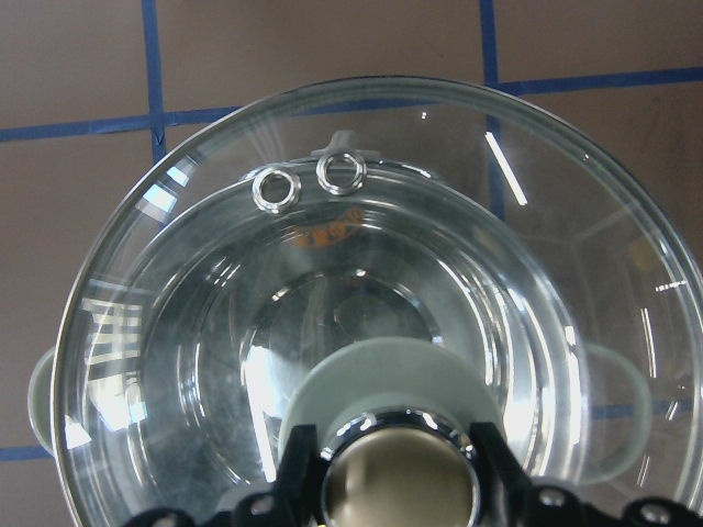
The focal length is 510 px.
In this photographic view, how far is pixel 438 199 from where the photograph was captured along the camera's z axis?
0.234 meters

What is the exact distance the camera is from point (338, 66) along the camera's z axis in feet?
1.195

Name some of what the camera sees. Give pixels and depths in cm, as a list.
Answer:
- lid (363,265): 26.9 cm

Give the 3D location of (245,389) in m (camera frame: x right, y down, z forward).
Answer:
(-0.058, 0.066, 0.260)

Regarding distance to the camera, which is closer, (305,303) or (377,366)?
(377,366)

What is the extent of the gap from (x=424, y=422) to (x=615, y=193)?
0.396 ft

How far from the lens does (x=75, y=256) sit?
1.227 feet

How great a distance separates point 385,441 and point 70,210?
0.334 m

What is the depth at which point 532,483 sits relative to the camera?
11.8 cm

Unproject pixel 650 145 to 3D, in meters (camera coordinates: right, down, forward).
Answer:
(0.210, -0.082, 0.362)

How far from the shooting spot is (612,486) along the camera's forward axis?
0.221 meters

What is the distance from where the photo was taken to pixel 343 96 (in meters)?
0.207

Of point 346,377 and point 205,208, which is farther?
point 205,208

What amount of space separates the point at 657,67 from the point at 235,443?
373mm

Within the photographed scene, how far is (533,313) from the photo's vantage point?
24.2 centimetres

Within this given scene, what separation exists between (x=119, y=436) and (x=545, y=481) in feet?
0.624

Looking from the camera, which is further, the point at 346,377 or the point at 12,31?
the point at 12,31

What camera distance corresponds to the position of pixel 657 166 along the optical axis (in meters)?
0.363
